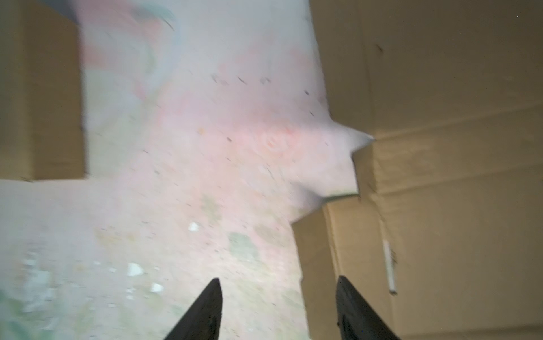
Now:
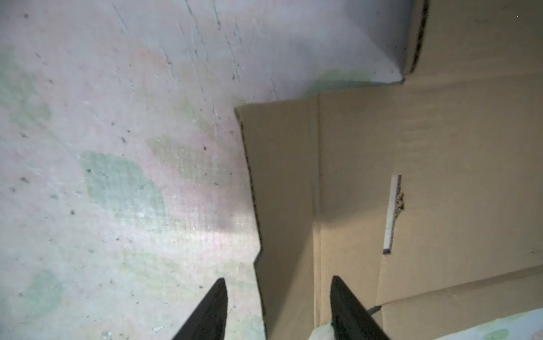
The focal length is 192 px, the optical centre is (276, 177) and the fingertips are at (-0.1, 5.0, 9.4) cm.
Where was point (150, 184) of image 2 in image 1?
[253, 245]
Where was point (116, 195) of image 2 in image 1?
[239, 250]
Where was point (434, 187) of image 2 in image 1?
[418, 248]
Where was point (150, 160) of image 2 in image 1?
[254, 235]
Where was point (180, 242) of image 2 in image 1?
[264, 276]
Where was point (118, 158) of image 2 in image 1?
[241, 234]
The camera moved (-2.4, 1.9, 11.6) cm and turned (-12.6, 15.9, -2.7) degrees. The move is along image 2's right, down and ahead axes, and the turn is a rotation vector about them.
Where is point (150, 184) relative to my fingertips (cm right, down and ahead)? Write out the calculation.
Same point in image 1: (253, 245)
Lens distortion: small
Corrected for the turn = (253, 245) rotated by (12.6, -15.9, 2.7) degrees = (196, 201)
Parallax in x = 196 − 150 = 46 px
Pixels from centre = 196 − 276 = -80 px
Depth = (focal length × move right − pixels from centre × move ahead) ÷ parallax = (192 × (-2.4) − (-80) × 11.6) ÷ 46 = (-460.8 − (-928)) ÷ 46 = 467.2 ÷ 46 = 10.2 cm
Right of the camera = (x − centre x) × depth ÷ focal length = (150 − 276) × 10.2 ÷ 192 = -6.7 cm
Down from the camera = (y − centre y) × depth ÷ focal length = (184 − 177) × 10.2 ÷ 192 = 0.4 cm
Offset = (right, down, depth) − fingertips = (-6.7, 0.4, 10.2) − (-0.1, 5.0, 9.4) = (-6.6, -4.6, 0.8) cm
Between the fingers? no
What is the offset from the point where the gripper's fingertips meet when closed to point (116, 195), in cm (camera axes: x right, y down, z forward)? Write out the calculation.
Same point in image 1: (239, 250)
Lens distortion: small
Corrected for the turn = (239, 250) rotated by (12.6, -15.9, 2.7) degrees = (180, 206)
Parallax in x = 180 − 116 = 64 px
Pixels from centre = 180 − 276 = -96 px
Depth = (focal length × move right − pixels from centre × move ahead) ÷ parallax = (192 × (-2.4) − (-96) × 11.6) ÷ 64 = (-460.8 − (-1113.6)) ÷ 64 = 652.8 ÷ 64 = 10.2 cm
Right of the camera = (x − centre x) × depth ÷ focal length = (116 − 276) × 10.2 ÷ 192 = -8.5 cm
Down from the camera = (y − centre y) × depth ÷ focal length = (195 − 177) × 10.2 ÷ 192 = 1.0 cm
Offset = (right, down, depth) − fingertips = (-8.5, 1.0, 10.2) − (-0.1, 5.0, 9.4) = (-8.4, -4.0, 0.8) cm
Between the fingers? no
